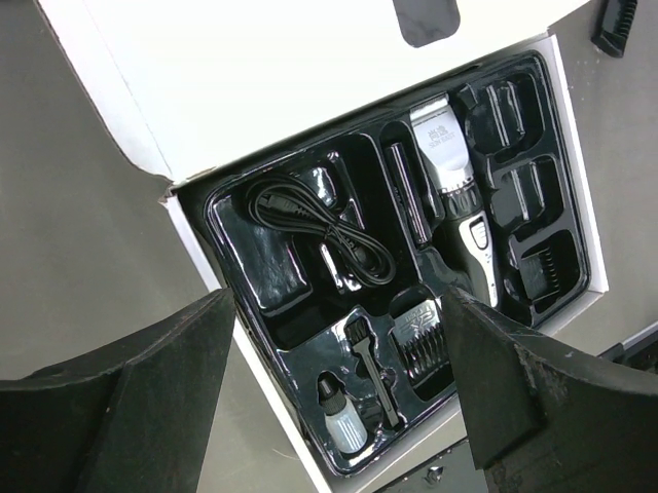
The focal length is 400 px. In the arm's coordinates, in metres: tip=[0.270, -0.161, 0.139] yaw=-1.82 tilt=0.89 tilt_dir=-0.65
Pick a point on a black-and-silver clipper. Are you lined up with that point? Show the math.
Black-and-silver clipper: pixel (458, 195)
Going straight down, the gripper lands at: (260, 266)
Offset right in the image ≈ 0.122 m
Offset up in the image ≈ 0.043 m
Image right, in the arm's axes = (cos(yaw), sin(yaw)) = (cos(-1.82), sin(-1.82)) = (-0.247, -0.969)
Image up, in the arm's axes = (-sin(yaw), cos(yaw)) = (0.969, -0.247)
Move = offset right × image right + offset up × image up = 0.122 × (-0.247, -0.969) + 0.043 × (0.969, -0.247) = (0.012, -0.129) m
Target = tip + move = (0.270, -0.161) + (0.012, -0.129) = (0.282, -0.290) m
Distance to move = √(0.012² + (-0.129)²) = 0.130 m
Lined up (within 0.02 m)? 0.130 ≥ 0.02, so no
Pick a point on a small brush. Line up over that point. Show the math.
Small brush: pixel (375, 370)
Going straight down, the gripper lands at: (260, 266)
Offset right in the image ≈ 0.061 m
Offset up in the image ≈ -0.065 m
Image right, in the arm's axes = (cos(yaw), sin(yaw)) = (cos(-1.82), sin(-1.82)) = (-0.247, -0.969)
Image up, in the arm's axes = (-sin(yaw), cos(yaw)) = (0.969, -0.247)
Move = offset right × image right + offset up × image up = 0.061 × (-0.247, -0.969) + (-0.065) × (0.969, -0.247) = (-0.078, -0.043) m
Target = tip + move = (0.270, -0.161) + (-0.078, -0.043) = (0.192, -0.204) m
Distance to move = √((-0.078)² + (-0.043)²) = 0.089 m
Lined up to begin with (within 0.02 m)? 0.089 ≥ 0.02, so no
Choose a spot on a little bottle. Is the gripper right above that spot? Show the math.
Little bottle: pixel (341, 421)
Going straight down, the gripper lands at: (260, 266)
Offset right in the image ≈ 0.038 m
Offset up in the image ≈ -0.092 m
Image right, in the arm's axes = (cos(yaw), sin(yaw)) = (cos(-1.82), sin(-1.82)) = (-0.247, -0.969)
Image up, in the arm's axes = (-sin(yaw), cos(yaw)) = (0.969, -0.247)
Move = offset right × image right + offset up × image up = 0.038 × (-0.247, -0.969) + (-0.092) × (0.969, -0.247) = (-0.099, -0.014) m
Target = tip + move = (0.270, -0.161) + (-0.099, -0.014) = (0.171, -0.175) m
Distance to move = √((-0.099)² + (-0.014)²) = 0.100 m
Lined up (within 0.02 m)? 0.100 ≥ 0.02, so no
